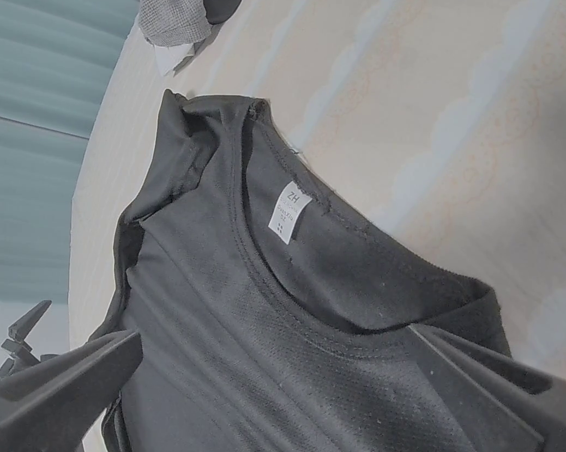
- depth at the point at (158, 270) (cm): 29
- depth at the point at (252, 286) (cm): 17
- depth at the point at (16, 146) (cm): 110
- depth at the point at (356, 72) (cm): 14
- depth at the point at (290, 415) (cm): 14
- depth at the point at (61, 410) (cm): 5
